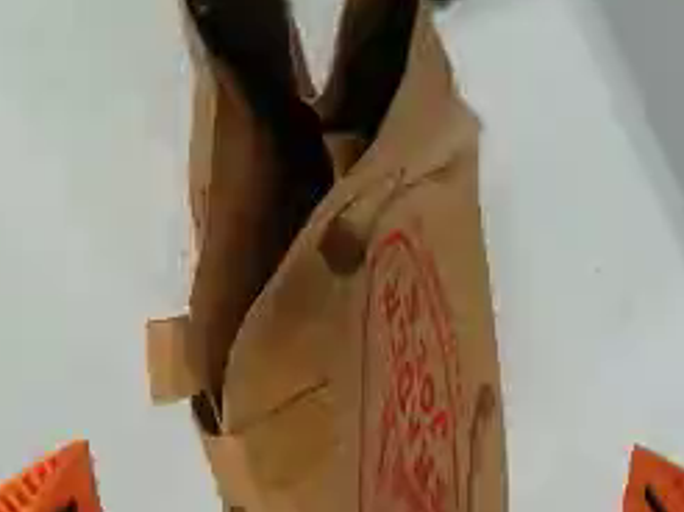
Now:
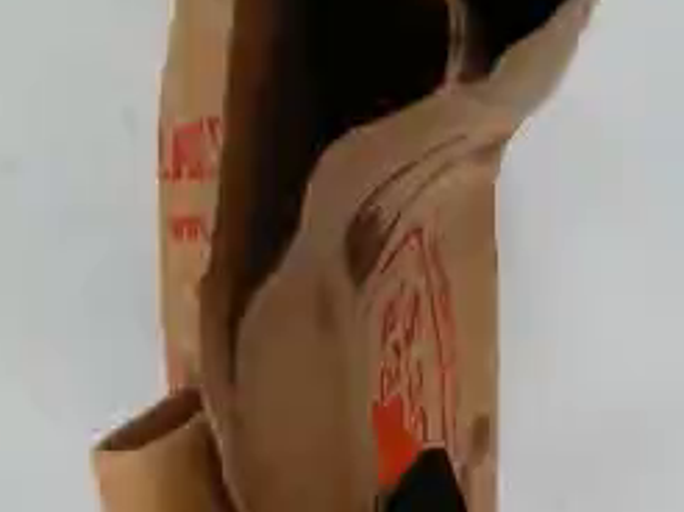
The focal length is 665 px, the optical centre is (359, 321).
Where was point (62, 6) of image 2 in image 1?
out of view
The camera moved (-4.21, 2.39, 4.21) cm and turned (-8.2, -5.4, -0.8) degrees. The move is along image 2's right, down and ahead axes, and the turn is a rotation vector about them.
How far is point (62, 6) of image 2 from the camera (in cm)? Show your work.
In image 1: out of view, so can't triangulate
Estimated depth ≈ 39.2 cm
